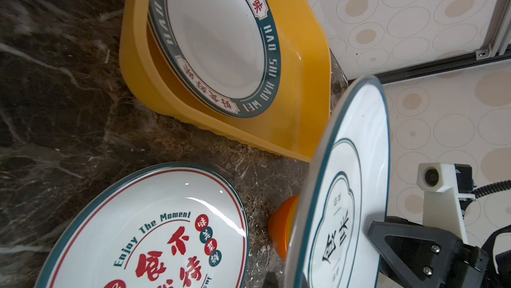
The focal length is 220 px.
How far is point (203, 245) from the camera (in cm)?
25.2
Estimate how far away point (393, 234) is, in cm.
20.5
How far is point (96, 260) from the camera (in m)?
0.167
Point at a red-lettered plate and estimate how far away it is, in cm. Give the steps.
Pixel: (139, 282)
Edge pixels: (47, 258), (246, 257)
Apparent size = √((246 - 47)² + (258 - 257)²) = 199 px
Real size ≈ 19.2 cm
Distance from the camera = focal length × real size / apparent size = 220 × 19.2 / 199 = 21.2 cm
